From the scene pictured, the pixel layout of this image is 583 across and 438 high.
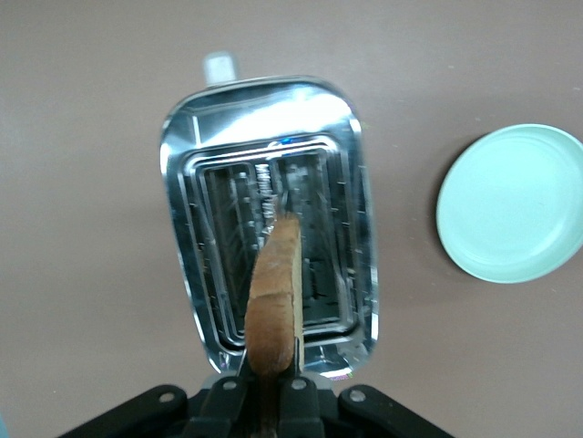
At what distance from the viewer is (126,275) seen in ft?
1.531

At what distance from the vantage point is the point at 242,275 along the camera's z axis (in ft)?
0.931

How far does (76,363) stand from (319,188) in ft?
1.515

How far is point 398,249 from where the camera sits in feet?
1.526

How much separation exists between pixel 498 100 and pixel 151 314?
522 mm

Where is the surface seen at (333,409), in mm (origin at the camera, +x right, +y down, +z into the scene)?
(12, 59, 110)

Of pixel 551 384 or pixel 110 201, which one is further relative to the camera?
pixel 551 384

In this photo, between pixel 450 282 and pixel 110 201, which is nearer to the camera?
pixel 110 201

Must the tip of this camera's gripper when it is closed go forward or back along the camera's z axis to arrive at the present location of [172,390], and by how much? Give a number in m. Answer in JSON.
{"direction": "back", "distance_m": 0.051}

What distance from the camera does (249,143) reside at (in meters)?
0.248

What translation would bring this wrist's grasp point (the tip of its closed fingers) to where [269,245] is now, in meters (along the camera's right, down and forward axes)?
(-0.002, -0.051, 0.012)

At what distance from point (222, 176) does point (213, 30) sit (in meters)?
0.230

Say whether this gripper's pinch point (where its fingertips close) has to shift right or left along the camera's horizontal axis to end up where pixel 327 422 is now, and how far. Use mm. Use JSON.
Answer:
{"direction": "right", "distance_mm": 20}

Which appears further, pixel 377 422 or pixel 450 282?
pixel 450 282

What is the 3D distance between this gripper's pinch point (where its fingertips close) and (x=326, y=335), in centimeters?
13.4

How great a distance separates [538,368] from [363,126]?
43.8 cm

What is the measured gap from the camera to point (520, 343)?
19.78 inches

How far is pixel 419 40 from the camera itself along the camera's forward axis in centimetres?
40.5

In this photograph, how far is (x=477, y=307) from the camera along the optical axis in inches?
19.21

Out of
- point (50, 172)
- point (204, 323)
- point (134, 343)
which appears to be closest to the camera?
point (204, 323)

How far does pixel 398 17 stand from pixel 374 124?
0.120 meters

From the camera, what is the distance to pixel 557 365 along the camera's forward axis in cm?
51.2

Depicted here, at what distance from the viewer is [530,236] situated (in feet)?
1.498

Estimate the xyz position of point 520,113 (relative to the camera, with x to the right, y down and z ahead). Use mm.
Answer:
(276, -133, 426)

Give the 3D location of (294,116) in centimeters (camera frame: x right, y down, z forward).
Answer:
(0.0, -7.4, 24.5)

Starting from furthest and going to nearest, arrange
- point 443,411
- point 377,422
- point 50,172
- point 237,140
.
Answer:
point 443,411, point 50,172, point 237,140, point 377,422

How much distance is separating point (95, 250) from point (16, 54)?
9.53 inches
